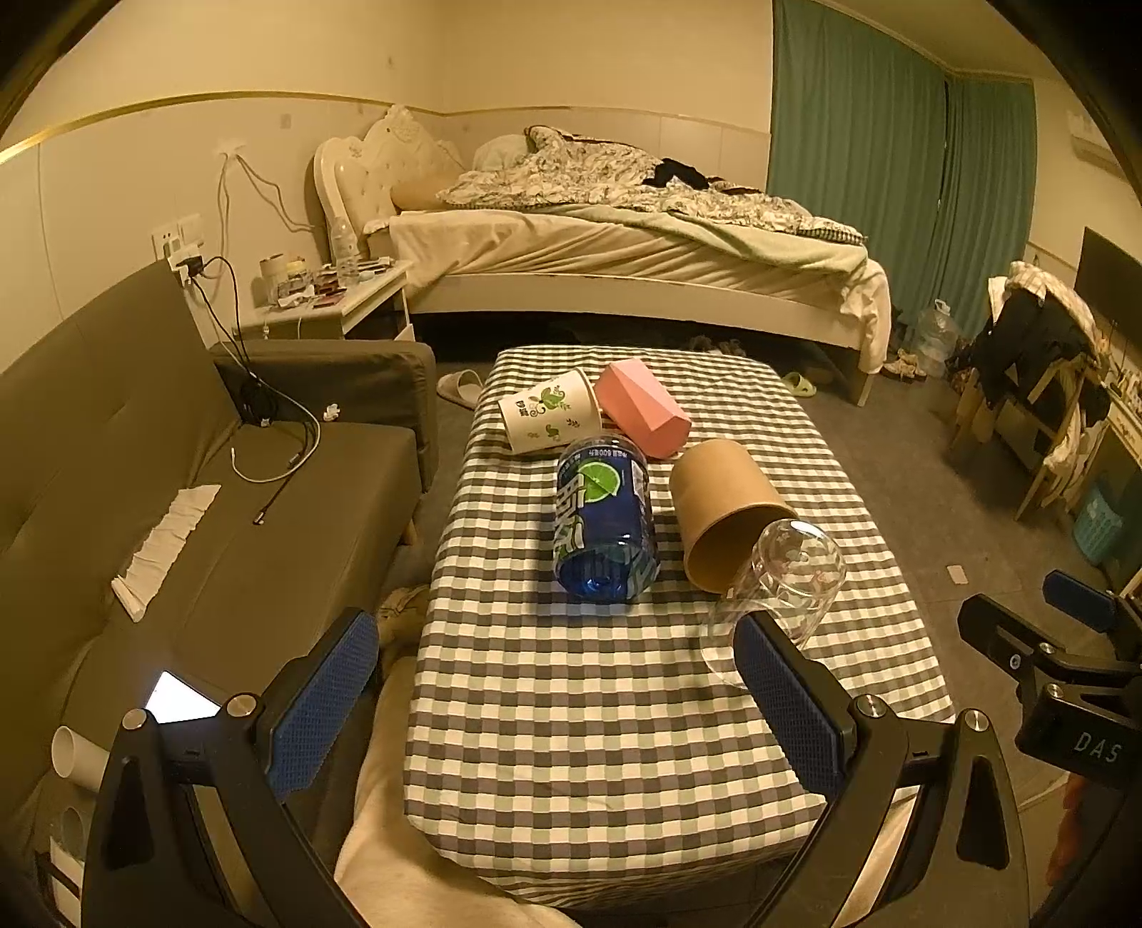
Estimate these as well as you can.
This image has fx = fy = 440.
1. How wide is the blue bottle from the gripper's point of view (mm)? Number only.
63
2. Of the two, the pink box and the brown paper cup at (723, 497), which one is farther back?
pink box
3. how long the blue bottle is (mm)? Number only.
115
4. What's the z-distance of the blue bottle from the camera (mm)? Number only.
264
